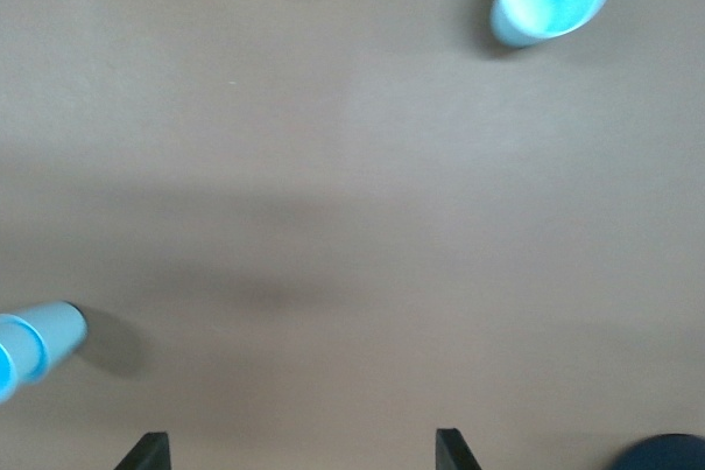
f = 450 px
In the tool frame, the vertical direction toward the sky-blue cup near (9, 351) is down.
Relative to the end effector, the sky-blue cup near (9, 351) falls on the left.
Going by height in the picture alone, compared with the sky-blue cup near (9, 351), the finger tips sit lower.
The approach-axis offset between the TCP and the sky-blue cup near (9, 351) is 27.2 centimetres.
